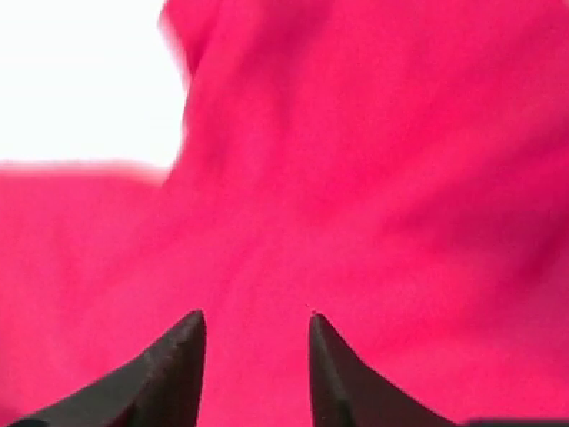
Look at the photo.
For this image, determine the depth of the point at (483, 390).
Around 222 millimeters.

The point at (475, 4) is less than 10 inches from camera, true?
Yes.

